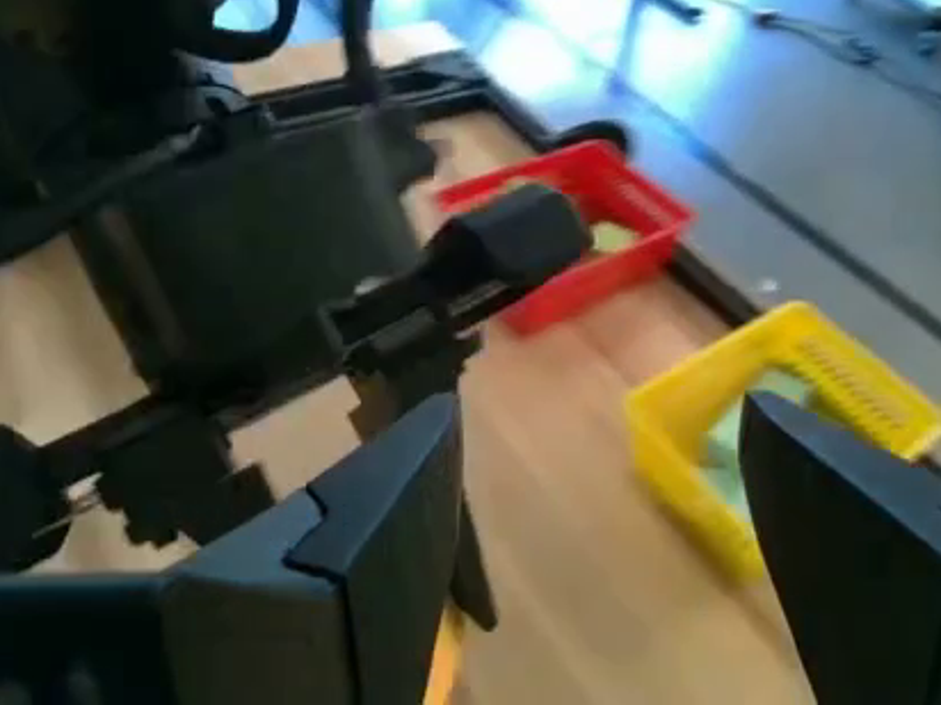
How far is the fingertip position from the yellow bin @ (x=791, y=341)? Reply in plain English.
Roughly 38.4 cm.
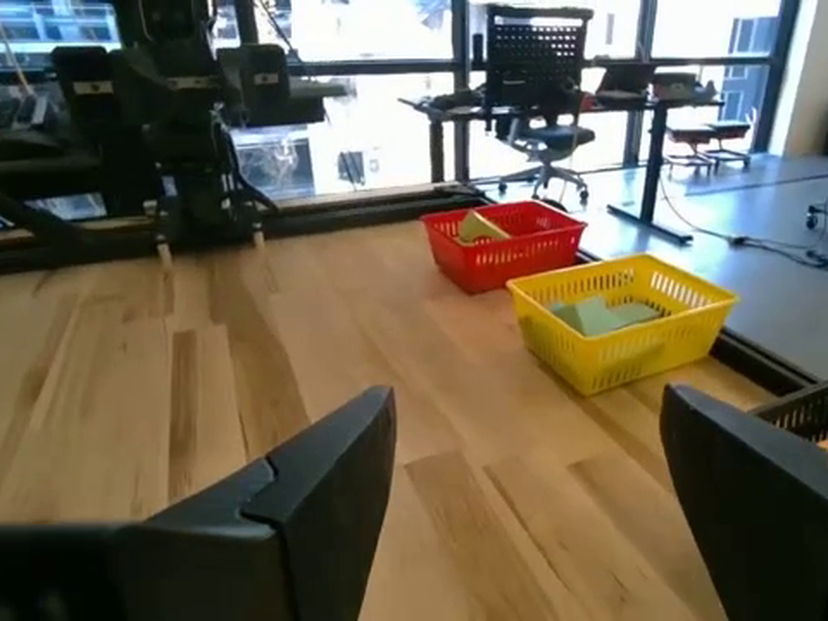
How far is the fingertip position from the partly cropped yellow bin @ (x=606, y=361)? Reply in plain English.
Roughly 30.2 cm.
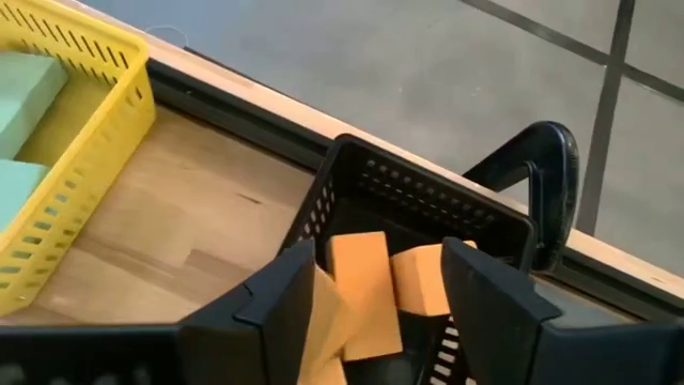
How far is the fingertip position from the teal block @ (x=32, y=73)? Reply in plain English.
Roughly 22.7 cm.
